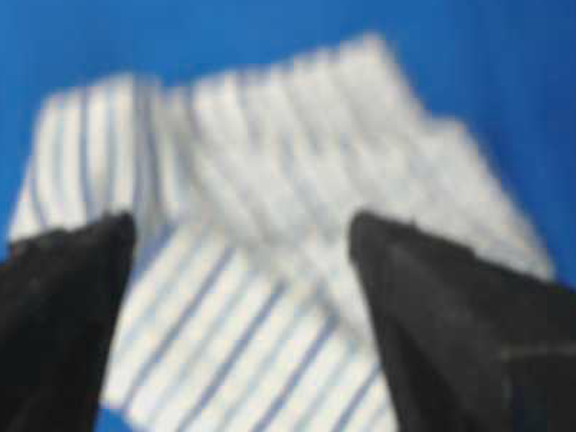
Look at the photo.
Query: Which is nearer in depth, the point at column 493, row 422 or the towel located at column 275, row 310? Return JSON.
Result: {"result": "point at column 493, row 422"}
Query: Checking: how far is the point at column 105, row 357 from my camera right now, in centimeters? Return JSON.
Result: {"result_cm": 13.7}
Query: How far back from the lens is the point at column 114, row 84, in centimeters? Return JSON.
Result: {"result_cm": 46.0}
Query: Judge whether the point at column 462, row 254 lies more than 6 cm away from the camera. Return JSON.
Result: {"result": true}
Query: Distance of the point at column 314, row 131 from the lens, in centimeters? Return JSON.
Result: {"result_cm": 45.7}
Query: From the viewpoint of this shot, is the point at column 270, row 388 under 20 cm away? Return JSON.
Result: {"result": false}
